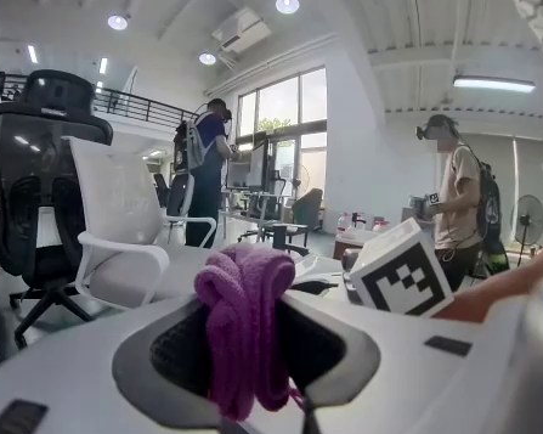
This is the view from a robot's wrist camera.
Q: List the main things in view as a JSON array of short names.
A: ["purple cloth", "gripper", "white cube with black pattern", "white chair", "black chair", "people wearing headsets", "backpacks", "windows", "ceiling lights", "railing", "fan"]
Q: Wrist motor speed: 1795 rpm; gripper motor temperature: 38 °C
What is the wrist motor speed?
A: 1795 rpm
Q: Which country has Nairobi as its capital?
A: Kenya
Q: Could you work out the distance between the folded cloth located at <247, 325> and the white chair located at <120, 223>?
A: 28.9 inches
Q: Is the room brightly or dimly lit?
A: The room is brightly lit, with daylight from tall windows and ceiling lights switched on.
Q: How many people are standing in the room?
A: Two people are standing in the room.
